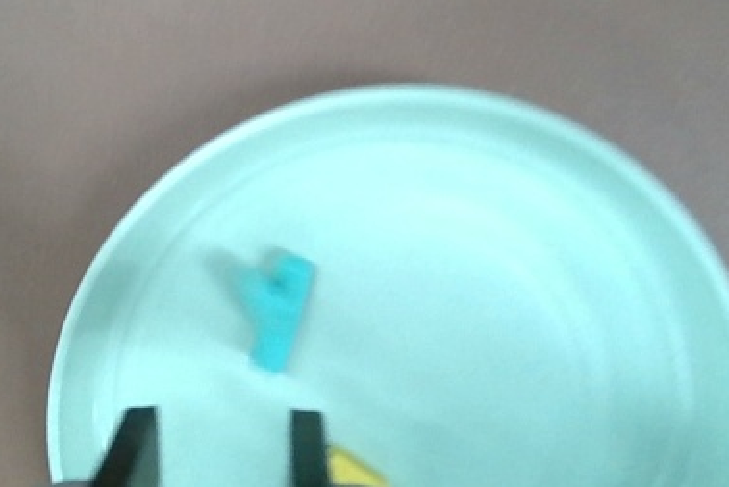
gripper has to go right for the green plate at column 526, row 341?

Yes

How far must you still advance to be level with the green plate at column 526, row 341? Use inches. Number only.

2.3

